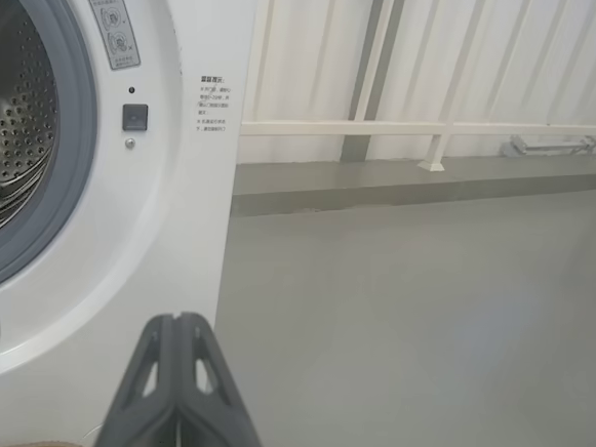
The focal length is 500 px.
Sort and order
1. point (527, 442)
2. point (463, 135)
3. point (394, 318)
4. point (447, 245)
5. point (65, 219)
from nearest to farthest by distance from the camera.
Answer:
point (65, 219), point (527, 442), point (394, 318), point (447, 245), point (463, 135)

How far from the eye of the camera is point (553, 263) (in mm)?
1508

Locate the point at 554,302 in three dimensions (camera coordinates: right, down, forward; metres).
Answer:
(0.576, 0.185, 1.296)

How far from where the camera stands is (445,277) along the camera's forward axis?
131.3 cm

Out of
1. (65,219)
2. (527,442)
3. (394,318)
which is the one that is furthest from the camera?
(394,318)

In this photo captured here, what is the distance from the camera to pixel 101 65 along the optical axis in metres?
0.370

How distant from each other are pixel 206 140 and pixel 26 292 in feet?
0.684

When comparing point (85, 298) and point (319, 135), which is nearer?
point (85, 298)

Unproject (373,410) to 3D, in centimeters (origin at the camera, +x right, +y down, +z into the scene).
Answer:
(11.4, 29.1, 81.8)

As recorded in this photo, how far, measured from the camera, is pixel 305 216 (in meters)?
1.533

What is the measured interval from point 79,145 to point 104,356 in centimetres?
21.2

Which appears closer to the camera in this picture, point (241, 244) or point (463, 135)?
point (241, 244)

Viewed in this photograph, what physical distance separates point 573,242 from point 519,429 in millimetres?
990

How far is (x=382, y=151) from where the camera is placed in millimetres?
1920

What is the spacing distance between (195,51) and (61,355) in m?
0.298

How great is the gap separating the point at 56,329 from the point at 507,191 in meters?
1.784

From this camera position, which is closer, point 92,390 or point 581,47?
point 92,390

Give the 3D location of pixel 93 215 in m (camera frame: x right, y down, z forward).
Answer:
(-0.176, -0.007, 0.418)

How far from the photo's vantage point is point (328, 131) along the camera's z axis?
65.43 inches

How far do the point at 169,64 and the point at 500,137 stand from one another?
179.2 centimetres

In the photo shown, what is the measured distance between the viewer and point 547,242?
165.2cm

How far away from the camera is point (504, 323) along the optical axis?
1.165m

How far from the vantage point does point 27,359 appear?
42.3 cm
